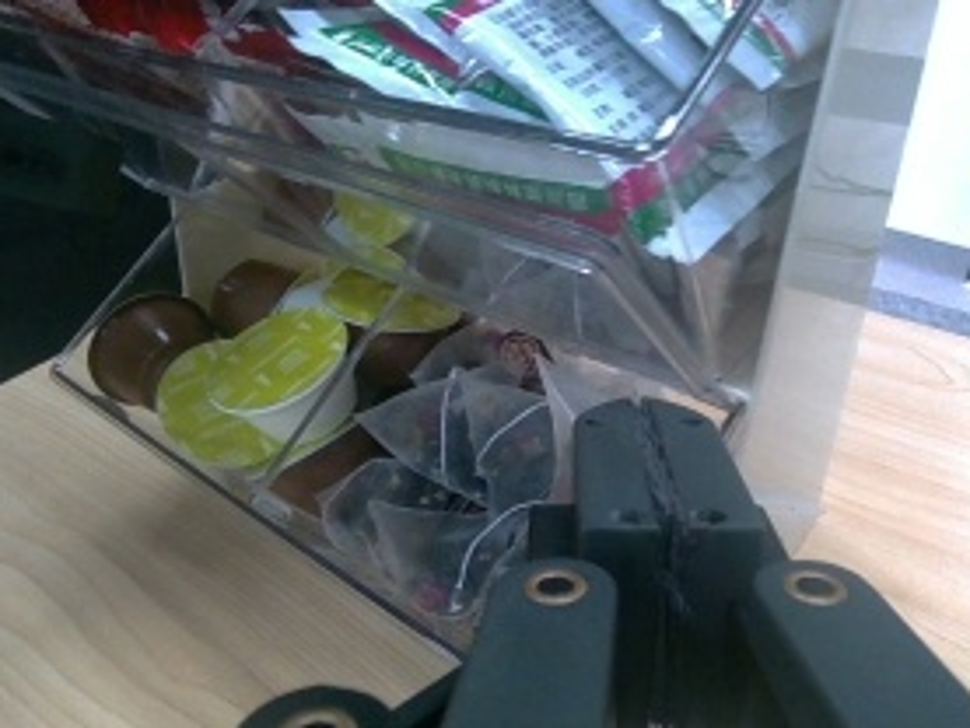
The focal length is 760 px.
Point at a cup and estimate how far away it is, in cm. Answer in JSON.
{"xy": [155, 327], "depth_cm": 30.9}
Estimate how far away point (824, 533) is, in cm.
31.8
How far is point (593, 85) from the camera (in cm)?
15.4
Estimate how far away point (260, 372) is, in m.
0.27
